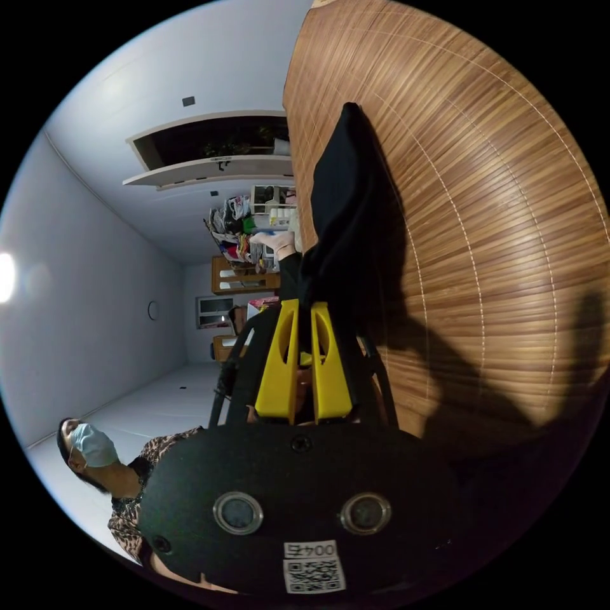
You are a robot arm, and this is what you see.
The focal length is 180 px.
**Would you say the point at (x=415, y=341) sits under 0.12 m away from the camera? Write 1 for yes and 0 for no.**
0

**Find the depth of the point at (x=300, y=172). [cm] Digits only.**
55.4

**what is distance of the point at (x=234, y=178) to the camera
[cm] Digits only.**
206.7

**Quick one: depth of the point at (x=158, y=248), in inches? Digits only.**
138.6

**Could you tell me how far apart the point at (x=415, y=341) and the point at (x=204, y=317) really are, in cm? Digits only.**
584.8

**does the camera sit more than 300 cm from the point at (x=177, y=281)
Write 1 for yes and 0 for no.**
1

